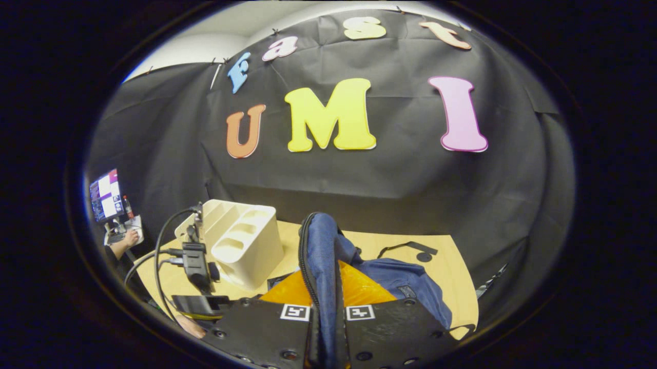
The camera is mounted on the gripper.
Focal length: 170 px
Is the light wooden desk at (390, 243) nearer the camera than the bag at (318, 256), or is it the reverse?
A: the light wooden desk
B: the bag

B

How much is the distance from the bag at (318, 256) to point (265, 243)?
A: 25.8 in
B: 12.0 in

B

how far between point (388, 94) and the light wooden desk at (390, 243)
A: 10.8 in
B: 22.3 in
C: 15.5 in
D: 32.1 in

B

Which sits closer to the camera, point (227, 259) or point (274, 88), in this frame?
A: point (227, 259)
B: point (274, 88)

A

